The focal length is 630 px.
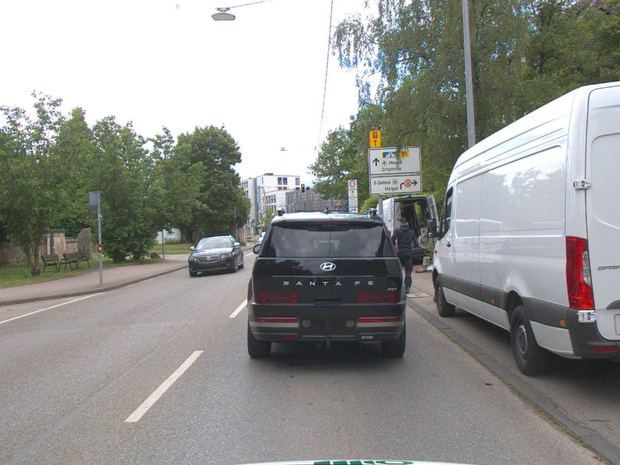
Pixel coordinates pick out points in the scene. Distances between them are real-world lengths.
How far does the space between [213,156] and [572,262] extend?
184 feet

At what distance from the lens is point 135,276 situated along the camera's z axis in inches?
985

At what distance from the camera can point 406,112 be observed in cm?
2318

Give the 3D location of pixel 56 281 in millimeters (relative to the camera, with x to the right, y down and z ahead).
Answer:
(-9071, 1679, 22753)

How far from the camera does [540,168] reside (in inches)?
234

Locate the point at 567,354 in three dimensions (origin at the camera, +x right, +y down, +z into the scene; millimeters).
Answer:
(2365, 1065, 5674)

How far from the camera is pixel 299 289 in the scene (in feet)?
22.1

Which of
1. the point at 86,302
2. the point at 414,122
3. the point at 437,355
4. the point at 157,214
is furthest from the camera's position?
the point at 157,214

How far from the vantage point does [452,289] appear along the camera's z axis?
9841 millimetres

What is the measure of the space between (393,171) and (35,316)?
47.2ft

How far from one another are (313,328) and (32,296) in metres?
13.4

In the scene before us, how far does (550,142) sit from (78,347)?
669cm

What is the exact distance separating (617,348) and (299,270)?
3.14 metres

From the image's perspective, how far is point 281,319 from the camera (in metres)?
6.75

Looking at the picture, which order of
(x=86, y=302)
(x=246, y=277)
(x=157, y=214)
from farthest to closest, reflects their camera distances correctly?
(x=157, y=214), (x=246, y=277), (x=86, y=302)

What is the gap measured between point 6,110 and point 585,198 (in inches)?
863

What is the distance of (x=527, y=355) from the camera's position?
6574mm

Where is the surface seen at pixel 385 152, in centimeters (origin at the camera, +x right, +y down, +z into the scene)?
(291, -294, 2401)

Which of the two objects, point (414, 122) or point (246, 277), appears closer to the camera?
point (246, 277)

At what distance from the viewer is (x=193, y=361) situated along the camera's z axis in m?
7.32

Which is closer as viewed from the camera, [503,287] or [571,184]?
[571,184]

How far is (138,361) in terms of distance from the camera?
24.4 feet
